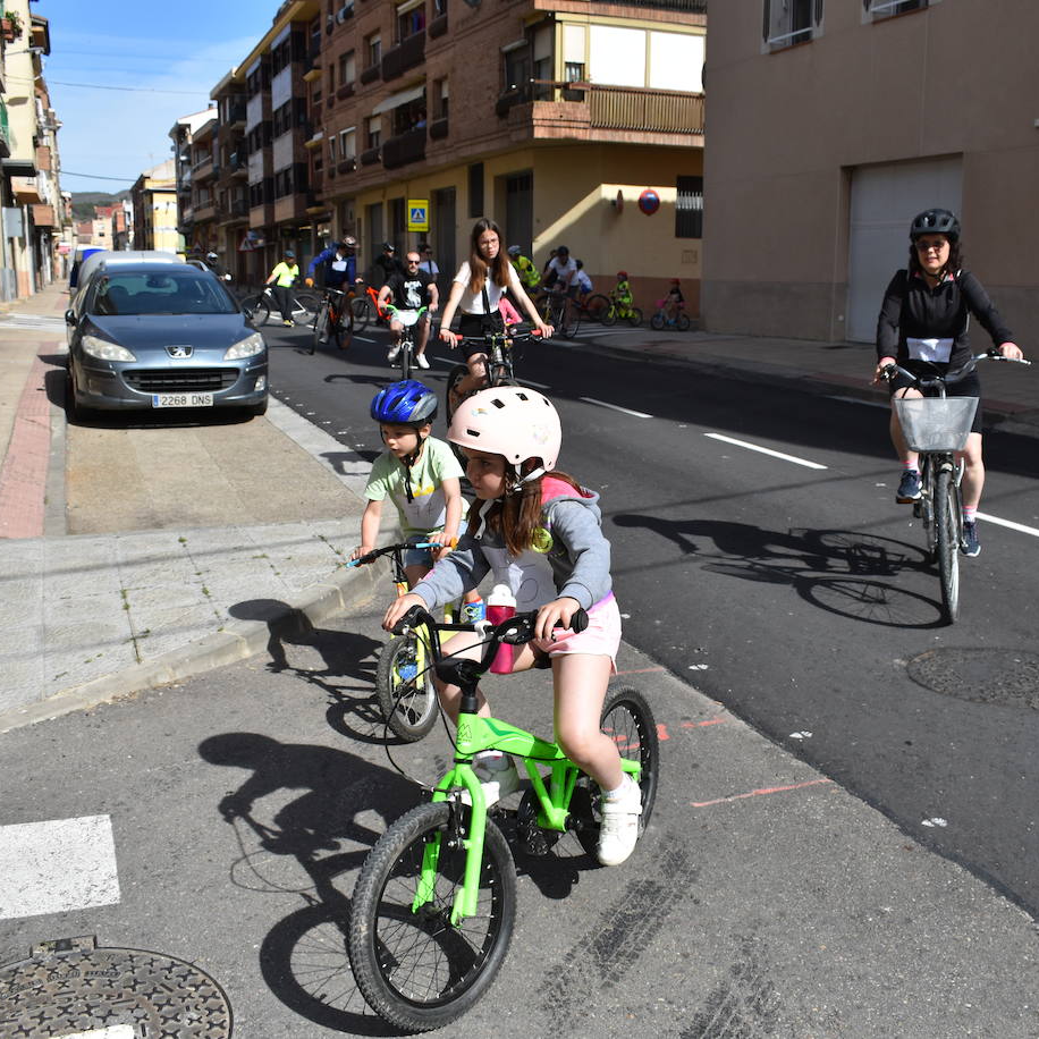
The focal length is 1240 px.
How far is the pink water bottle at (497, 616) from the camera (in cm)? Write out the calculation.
Edge pixels: (501, 584), (499, 674)
Physical span ≈ 24.5 cm
Apparent span = sqrt((501 - 499)^2 + (674 - 584)^2) = 90 px
Distance = focal length * physical span / apparent span = 1240 * 24.5 / 90 = 337.6 cm
